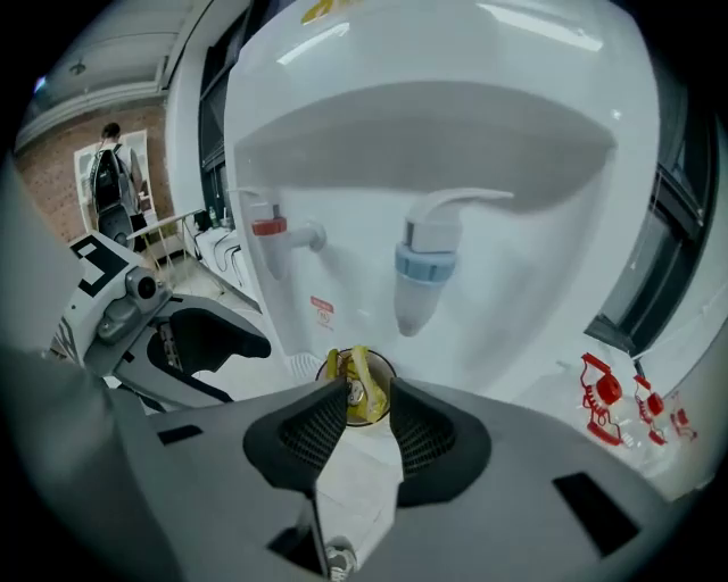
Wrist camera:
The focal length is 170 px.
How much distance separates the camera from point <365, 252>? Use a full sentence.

The z-distance from the camera to point <365, 252> is 5.5 inches.

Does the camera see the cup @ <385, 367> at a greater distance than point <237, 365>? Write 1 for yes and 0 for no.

0

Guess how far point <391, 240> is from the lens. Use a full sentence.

Relative to the camera, point <391, 240> sits at a depth of 4.9 inches.

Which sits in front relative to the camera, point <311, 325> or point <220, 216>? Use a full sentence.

Point <311, 325> and point <220, 216> differ in depth, and the closer of them is point <311, 325>.

